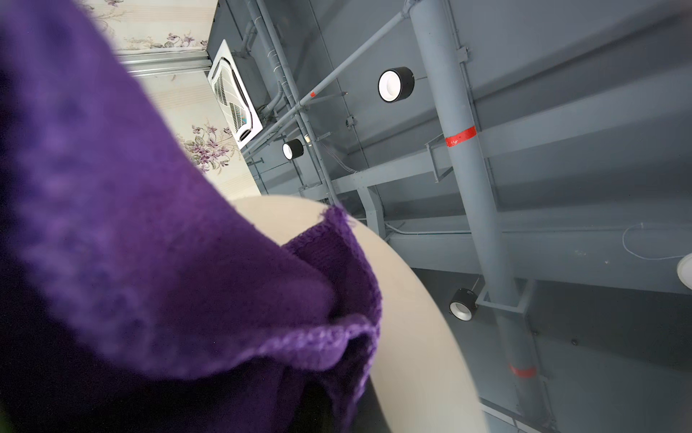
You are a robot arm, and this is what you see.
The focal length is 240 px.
If I drew a straight line from pixel (412, 122) to pixel (336, 341), how long would it be, in feet? Roughly is fine. Format: JSON
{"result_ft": 9}

If I drew a straight line from pixel (607, 109) to pixel (460, 101), how long would it be, in feet? Roughly is fine. Format: JSON
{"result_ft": 2}

If I drew a straight line from pixel (564, 370) to pixel (561, 294), how long would it be, in feet? Roughly is fine. Format: JSON
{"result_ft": 3}

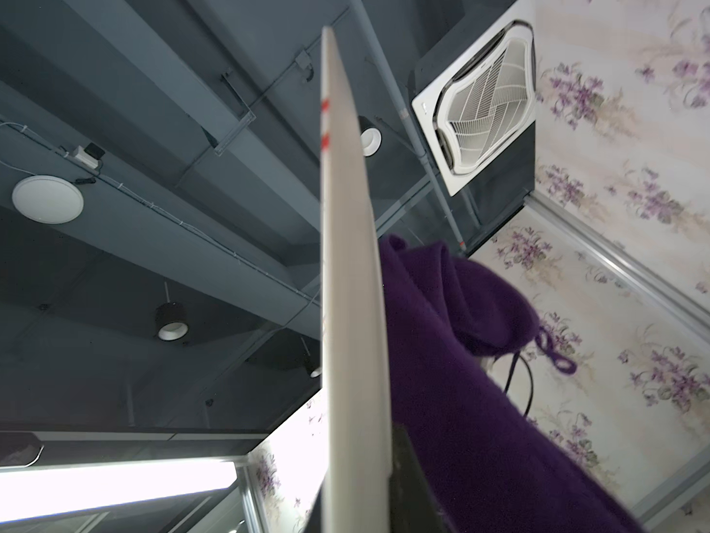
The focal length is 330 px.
If I drew a straight line from pixel (273, 27) to pixel (555, 180), how long would it be, in feet? Roughly is fine. Format: JSON
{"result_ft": 7}

If I drew a straight line from pixel (704, 471) to pixel (587, 89), how long would it be, in feet? Roughly is fine. Format: JSON
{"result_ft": 2}

If I drew a straight line from pixel (98, 266) to pixel (706, 435), how long would it be, in feet? Roughly is fine. Format: JSON
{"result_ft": 10}

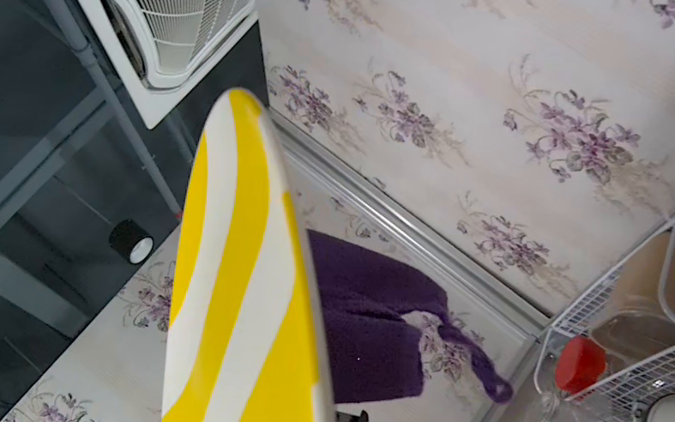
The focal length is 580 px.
If I drew a straight line from the plate at (240, 420) to pixel (552, 243), how long would it be, in feet? Roughly is fine. Format: JSON
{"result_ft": 2}

If I drew a straight line from pixel (201, 399) to pixel (381, 116), how long would it be, in feet? Roughly is fine. Format: JSON
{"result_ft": 2}

If I drew a straight line from pixel (189, 418) to pixel (99, 399), how long would it be, in feet? Roughly is fine. Format: JSON
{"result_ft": 2}

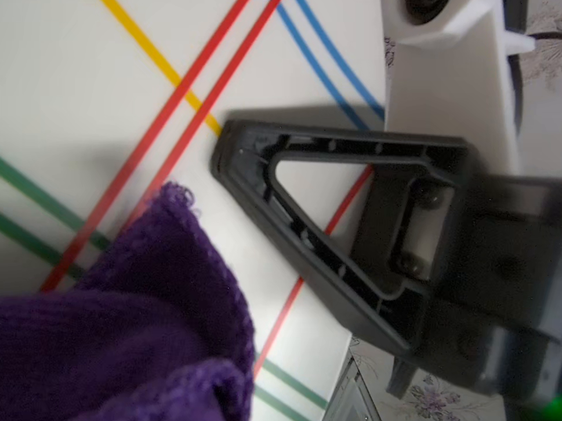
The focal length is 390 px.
If I drew a straight line from pixel (549, 20) to pixel (109, 94), how long would it be, in feet? Roughly is fine. Format: JSON
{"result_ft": 2}

